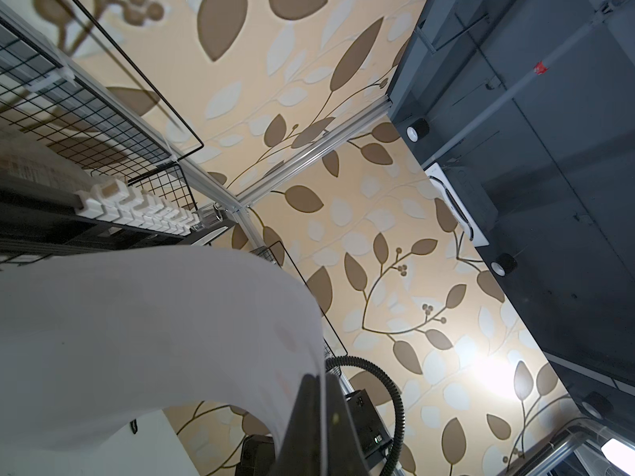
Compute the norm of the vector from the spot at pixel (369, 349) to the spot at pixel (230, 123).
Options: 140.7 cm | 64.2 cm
64.2 cm
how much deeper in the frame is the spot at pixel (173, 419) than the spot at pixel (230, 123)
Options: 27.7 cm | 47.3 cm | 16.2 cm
27.7 cm
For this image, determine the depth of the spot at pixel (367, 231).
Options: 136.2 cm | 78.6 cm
78.6 cm
